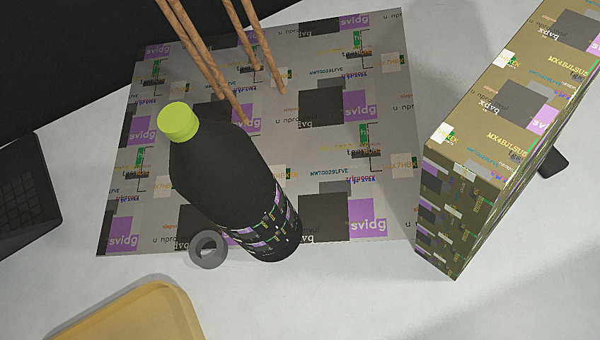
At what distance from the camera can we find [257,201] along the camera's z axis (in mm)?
454

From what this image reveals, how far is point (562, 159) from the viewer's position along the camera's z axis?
1.883ft

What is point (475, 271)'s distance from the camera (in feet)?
1.827

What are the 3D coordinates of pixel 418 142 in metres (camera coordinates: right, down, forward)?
(0.174, -0.041, 0.649)

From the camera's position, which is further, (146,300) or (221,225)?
(146,300)

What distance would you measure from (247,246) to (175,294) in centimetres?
15.4

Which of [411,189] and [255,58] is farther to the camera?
[255,58]

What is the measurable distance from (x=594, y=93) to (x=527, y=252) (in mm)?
260

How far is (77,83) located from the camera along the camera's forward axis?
1.080 meters

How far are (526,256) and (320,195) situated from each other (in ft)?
0.914

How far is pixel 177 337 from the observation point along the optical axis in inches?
23.48

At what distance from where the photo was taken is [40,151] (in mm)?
787

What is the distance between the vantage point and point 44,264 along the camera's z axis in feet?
2.272

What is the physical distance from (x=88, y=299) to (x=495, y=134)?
60.4cm

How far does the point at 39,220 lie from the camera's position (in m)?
0.715

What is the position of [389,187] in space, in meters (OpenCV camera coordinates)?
(0.127, 0.025, 0.628)

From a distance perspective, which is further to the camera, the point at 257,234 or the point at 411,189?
the point at 411,189
